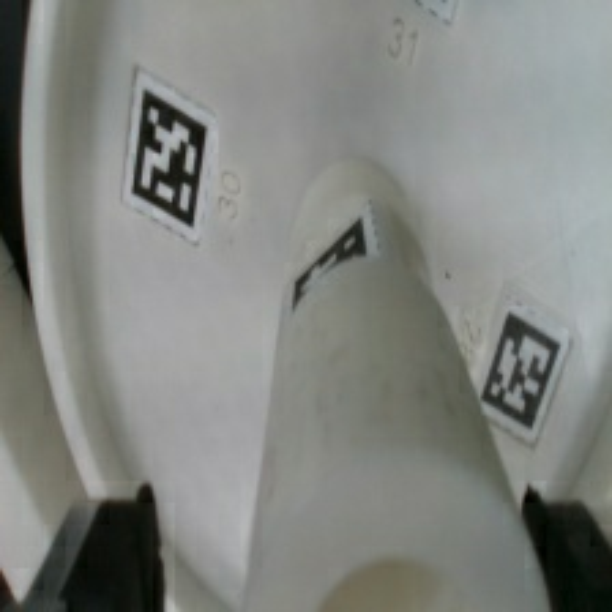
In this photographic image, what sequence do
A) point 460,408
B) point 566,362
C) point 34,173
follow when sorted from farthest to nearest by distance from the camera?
point 566,362 → point 34,173 → point 460,408

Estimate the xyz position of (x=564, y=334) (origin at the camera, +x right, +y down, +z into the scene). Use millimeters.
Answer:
(87, 7, 149)

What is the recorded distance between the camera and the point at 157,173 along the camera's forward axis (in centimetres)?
14.1

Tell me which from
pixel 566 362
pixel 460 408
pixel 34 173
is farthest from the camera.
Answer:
pixel 566 362

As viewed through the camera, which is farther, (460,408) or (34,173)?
(34,173)

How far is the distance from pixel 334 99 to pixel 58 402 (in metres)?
0.107

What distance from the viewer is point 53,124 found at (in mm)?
130

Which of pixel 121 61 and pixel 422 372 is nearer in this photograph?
pixel 422 372

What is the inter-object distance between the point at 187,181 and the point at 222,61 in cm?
2.5

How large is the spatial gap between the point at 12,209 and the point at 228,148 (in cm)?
7.7

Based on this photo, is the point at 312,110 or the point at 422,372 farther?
the point at 312,110

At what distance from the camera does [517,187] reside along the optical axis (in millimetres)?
139

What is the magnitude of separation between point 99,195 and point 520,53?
0.135 meters

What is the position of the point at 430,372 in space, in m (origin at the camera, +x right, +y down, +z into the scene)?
(0.018, 0.006, 0.064)

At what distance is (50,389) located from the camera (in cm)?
15.4

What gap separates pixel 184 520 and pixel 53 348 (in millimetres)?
60

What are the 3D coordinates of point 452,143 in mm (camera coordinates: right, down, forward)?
(45, -28, 137)

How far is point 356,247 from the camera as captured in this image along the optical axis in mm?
100

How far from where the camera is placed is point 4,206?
0.148 m

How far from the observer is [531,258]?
5.66 inches

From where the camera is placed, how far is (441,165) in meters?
0.138

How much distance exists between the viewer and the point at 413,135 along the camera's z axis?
13.7cm

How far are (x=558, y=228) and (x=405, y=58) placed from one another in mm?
60
